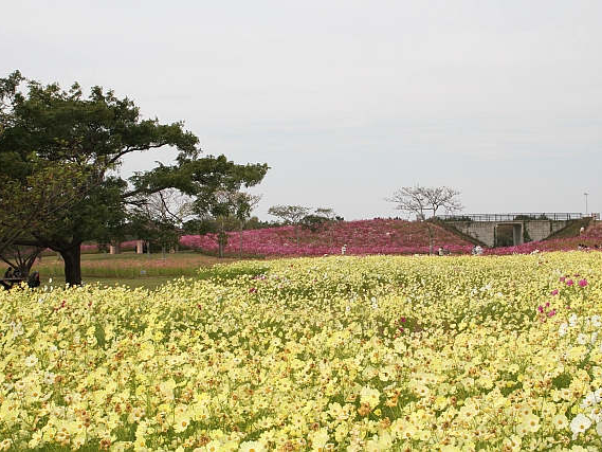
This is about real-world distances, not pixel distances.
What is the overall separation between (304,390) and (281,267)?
1474 centimetres

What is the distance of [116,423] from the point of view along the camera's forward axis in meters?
3.53

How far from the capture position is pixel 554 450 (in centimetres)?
291

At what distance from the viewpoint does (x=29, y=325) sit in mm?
7051

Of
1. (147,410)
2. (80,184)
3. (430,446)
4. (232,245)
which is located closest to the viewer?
(430,446)

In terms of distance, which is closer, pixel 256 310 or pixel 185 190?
pixel 256 310

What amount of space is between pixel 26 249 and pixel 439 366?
1343 inches

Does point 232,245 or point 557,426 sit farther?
point 232,245

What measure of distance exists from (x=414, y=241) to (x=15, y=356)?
130ft

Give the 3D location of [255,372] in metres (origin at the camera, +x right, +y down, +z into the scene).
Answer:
(-0.33, 1.07, 4.49)

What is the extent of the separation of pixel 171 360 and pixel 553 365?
2.79m

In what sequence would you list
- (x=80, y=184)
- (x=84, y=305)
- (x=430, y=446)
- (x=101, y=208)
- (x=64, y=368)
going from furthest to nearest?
(x=101, y=208), (x=80, y=184), (x=84, y=305), (x=64, y=368), (x=430, y=446)

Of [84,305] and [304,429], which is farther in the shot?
[84,305]

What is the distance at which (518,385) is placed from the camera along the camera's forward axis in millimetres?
4834

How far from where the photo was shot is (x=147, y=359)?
490cm

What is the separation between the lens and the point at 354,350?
18.2 feet

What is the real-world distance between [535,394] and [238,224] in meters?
40.4

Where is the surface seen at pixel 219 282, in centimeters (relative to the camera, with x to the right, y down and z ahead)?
(-247, 170, 1857)

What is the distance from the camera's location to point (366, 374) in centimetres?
445

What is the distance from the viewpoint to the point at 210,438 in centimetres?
316

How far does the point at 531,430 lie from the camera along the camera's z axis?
3.04 meters

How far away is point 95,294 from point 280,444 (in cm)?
660

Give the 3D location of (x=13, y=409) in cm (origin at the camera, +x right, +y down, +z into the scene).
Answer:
(-172, 109, 368)
